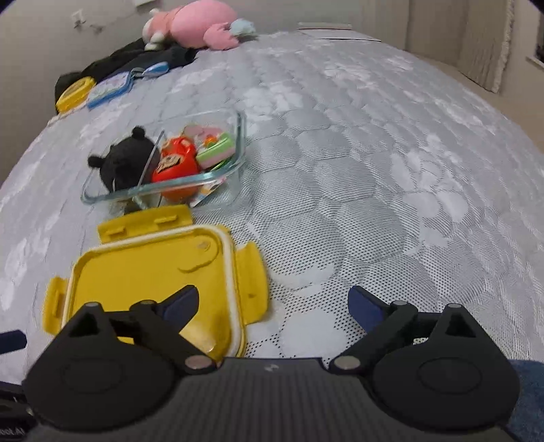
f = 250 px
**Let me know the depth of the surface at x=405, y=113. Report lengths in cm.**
roughly 36 cm

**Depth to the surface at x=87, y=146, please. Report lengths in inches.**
roughly 15 in

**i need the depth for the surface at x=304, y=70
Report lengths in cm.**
roughly 50 cm

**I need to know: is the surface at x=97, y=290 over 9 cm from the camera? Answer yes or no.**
yes

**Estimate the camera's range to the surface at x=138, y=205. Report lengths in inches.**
roughly 9 in

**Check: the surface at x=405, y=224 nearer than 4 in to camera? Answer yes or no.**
no

